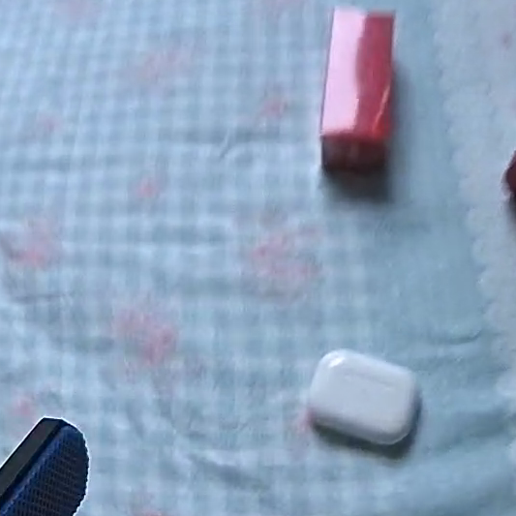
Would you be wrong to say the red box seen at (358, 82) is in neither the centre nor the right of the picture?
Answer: yes
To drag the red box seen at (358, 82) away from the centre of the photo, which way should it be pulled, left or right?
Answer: right
